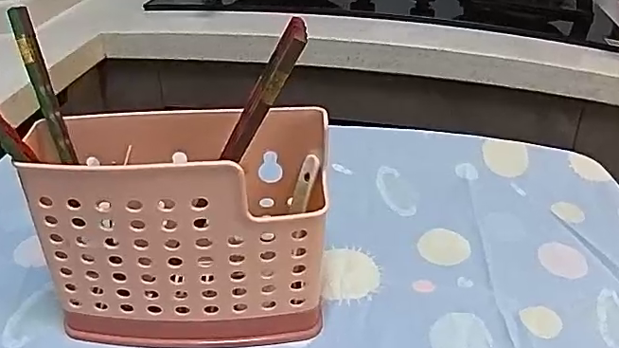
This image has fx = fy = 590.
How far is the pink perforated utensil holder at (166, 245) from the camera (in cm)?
36.3
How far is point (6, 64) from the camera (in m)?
0.71
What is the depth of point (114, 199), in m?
0.33
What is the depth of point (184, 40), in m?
0.77
